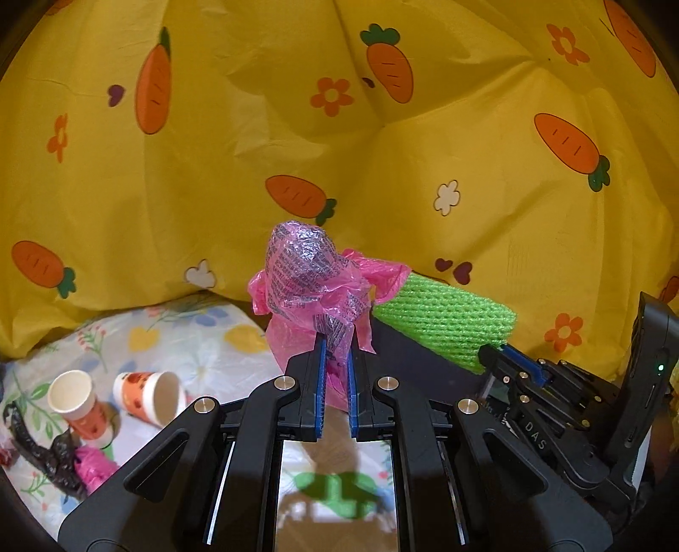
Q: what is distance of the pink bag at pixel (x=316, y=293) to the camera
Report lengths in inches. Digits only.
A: 4.4
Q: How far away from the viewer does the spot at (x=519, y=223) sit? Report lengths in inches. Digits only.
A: 14.3
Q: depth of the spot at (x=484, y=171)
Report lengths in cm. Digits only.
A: 38.2
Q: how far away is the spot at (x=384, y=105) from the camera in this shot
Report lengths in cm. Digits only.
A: 45.2
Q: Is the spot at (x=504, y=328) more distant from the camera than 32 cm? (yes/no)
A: No.
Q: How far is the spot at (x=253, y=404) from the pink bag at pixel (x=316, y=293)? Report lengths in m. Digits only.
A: 0.056
